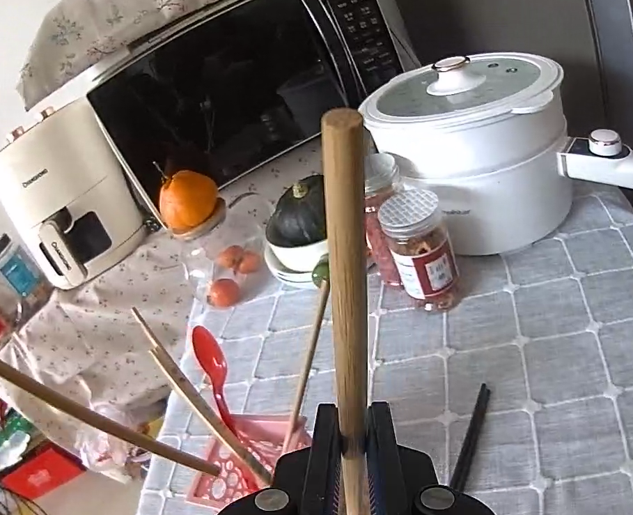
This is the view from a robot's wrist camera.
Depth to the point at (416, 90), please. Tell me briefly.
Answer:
Around 45.7 cm.
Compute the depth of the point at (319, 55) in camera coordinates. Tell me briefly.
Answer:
Roughly 58.9 cm.
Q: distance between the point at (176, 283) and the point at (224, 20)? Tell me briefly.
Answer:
About 43.6 cm apart.
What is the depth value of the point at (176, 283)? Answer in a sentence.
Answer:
The depth is 72.2 cm.
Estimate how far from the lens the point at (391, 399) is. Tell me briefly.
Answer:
Depth: 36.7 cm.
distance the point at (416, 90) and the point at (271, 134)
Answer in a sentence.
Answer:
My estimate is 25.0 cm.
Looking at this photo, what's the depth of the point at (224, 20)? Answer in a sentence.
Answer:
The point at (224, 20) sits about 52.7 cm away.
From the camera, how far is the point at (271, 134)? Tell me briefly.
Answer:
Maybe 63.2 cm.
